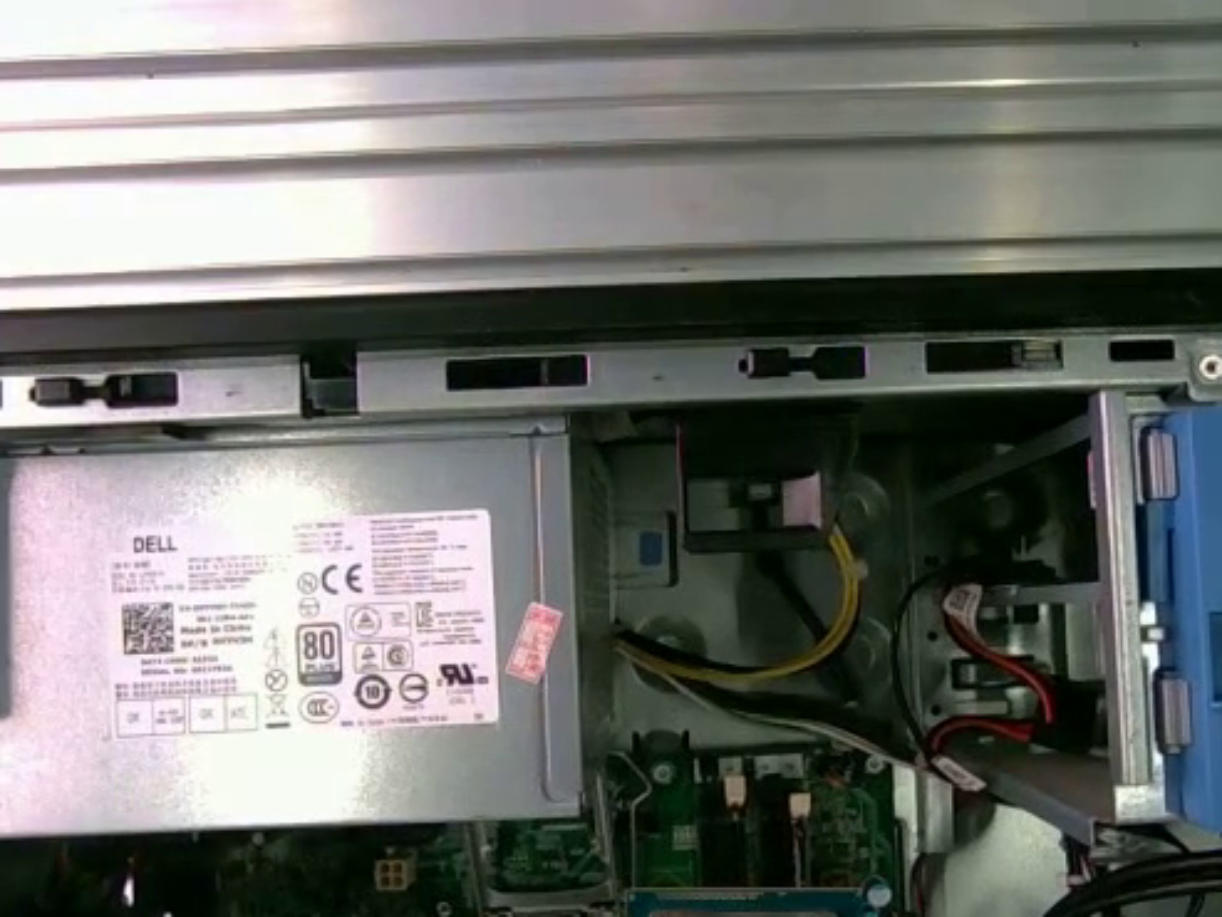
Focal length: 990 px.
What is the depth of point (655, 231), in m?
0.358
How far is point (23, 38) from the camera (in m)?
0.357
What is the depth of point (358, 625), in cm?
19.5
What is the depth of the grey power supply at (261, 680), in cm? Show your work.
Physical span ≈ 7.7 cm
Opposite edges: (253, 442), (267, 826)
Span in pixels = √((267 - 253)² + (826 - 442)²) = 384 px
Distance = focal length · physical span / span in pixels = 990 · 7.7 / 384 = 19.9 cm
